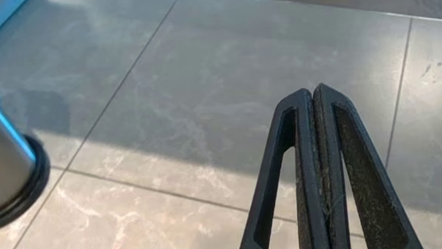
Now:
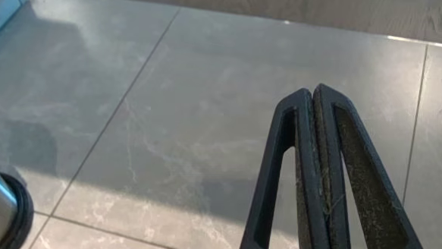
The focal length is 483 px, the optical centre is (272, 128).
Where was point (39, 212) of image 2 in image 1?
[55, 167]
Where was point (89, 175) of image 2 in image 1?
[100, 135]
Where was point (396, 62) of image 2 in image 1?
[383, 33]
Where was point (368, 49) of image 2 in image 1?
[356, 23]
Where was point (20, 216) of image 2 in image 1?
[38, 170]
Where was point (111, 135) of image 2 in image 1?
[120, 100]
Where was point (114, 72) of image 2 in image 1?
[122, 47]
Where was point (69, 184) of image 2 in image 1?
[82, 142]
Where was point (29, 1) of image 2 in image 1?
out of view
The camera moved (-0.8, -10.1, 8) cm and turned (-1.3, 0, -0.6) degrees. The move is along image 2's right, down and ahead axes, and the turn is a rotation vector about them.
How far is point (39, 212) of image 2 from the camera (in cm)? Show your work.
In image 1: (55, 167)
Lens distortion: small
Corrected for the turn = (55, 167) rotated by (1.3, 0, 0.6) degrees = (55, 154)
Parallax in y = 154 - 212 = -58 px
Pixels from centre = 154 - 128 = 26 px
Depth = (focal length * move down - pixels from centre * move ahead) / parallax = (483 * (-10.1) - 26 * 8) / (-58) = (-4878.3 - 208) / (-58) = -5086.3 / (-58) = 87.7 cm
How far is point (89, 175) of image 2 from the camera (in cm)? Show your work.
In image 1: (100, 135)
Lens distortion: small
Corrected for the turn = (100, 135) rotated by (1.3, 0, 0.6) degrees = (100, 122)
Parallax in y = 122 - 175 = -53 px
Pixels from centre = 122 - 128 = -6 px
Depth = (focal length * move down - pixels from centre * move ahead) / parallax = (483 * (-10.1) - (-6) * 8) / (-53) = (-4878.3 - (-48)) / (-53) = -4830.3 / (-53) = 91.1 cm
